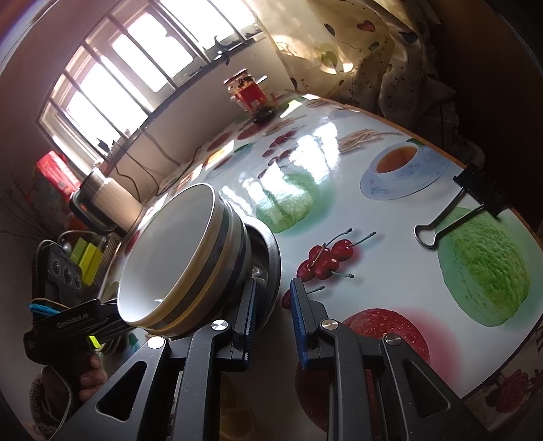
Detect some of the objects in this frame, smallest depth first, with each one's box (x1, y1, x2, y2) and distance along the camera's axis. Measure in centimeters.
- metal plate: [242, 217, 281, 332]; 13.8 cm
- red glass jar: [224, 69, 275, 123]; 37.2 cm
- electric kettle: [69, 168, 143, 238]; 47.0 cm

